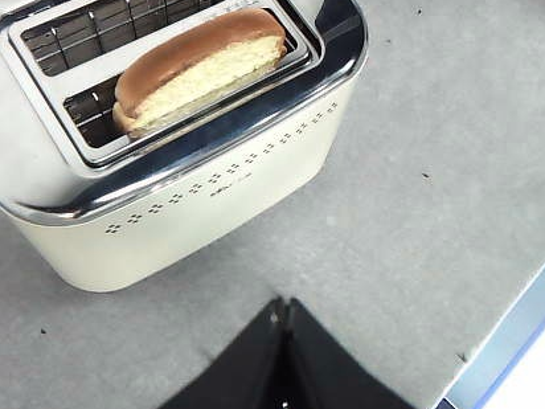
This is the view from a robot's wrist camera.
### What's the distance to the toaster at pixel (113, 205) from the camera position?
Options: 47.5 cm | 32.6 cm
32.6 cm

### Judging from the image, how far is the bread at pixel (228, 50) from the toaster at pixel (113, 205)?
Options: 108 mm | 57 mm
108 mm

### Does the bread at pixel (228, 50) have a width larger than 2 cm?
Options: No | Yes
Yes

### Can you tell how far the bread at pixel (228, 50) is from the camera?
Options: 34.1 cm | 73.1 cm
34.1 cm

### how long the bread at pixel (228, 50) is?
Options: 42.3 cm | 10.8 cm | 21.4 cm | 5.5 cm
10.8 cm

